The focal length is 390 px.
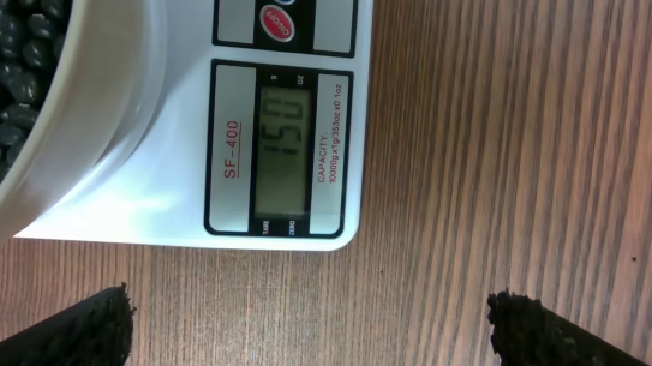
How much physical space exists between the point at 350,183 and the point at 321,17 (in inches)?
2.62

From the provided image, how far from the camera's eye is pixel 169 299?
17.7cm

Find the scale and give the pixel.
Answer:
[178, 185]

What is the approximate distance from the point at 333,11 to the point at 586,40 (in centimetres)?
11.7

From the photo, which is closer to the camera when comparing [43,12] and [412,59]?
[43,12]

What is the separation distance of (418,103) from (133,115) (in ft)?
0.383

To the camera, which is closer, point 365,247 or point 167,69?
point 167,69

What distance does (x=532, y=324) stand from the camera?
0.279 ft

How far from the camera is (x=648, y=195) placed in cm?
18.2

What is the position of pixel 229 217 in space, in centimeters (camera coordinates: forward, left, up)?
(15.3, 3.8, -1.4)

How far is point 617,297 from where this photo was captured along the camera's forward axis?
186 millimetres

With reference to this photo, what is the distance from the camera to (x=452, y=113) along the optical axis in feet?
0.572

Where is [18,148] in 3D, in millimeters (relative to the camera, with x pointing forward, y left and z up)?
(110, 89, 10)

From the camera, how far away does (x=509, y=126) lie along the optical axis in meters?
0.176

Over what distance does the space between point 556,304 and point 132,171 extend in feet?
0.647

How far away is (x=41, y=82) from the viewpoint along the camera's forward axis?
10.8cm

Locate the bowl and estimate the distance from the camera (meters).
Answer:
(106,101), 0.090 meters

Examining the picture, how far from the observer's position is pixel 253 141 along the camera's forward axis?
15.2cm

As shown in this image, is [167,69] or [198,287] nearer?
[167,69]
